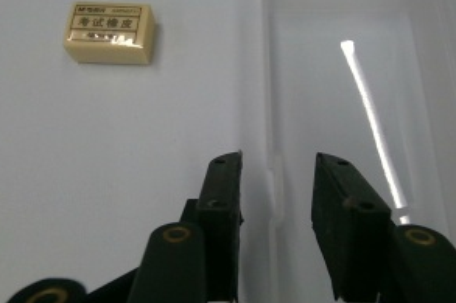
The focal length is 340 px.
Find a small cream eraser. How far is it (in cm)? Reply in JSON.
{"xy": [109, 28], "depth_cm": 13.6}
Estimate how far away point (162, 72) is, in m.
0.14
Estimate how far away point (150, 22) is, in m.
0.14
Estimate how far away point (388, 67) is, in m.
0.15
